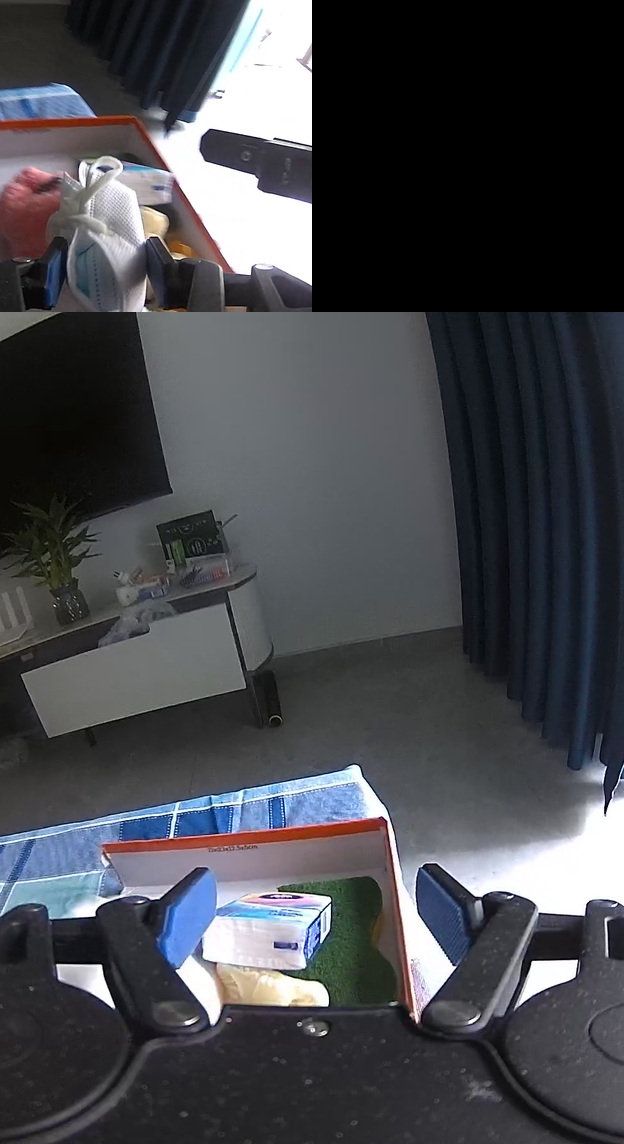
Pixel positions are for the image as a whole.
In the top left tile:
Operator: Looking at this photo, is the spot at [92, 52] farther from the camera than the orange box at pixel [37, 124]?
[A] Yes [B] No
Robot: A
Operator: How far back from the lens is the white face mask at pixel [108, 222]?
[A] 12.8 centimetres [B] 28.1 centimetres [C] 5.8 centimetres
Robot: A
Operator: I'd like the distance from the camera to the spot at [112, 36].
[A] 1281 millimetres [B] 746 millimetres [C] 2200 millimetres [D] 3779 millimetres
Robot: A
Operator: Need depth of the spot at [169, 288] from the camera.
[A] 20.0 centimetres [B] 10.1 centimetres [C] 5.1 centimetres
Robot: B
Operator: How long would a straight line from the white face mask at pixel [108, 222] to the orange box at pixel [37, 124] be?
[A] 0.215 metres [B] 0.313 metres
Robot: A
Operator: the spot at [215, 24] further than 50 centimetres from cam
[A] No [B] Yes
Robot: B
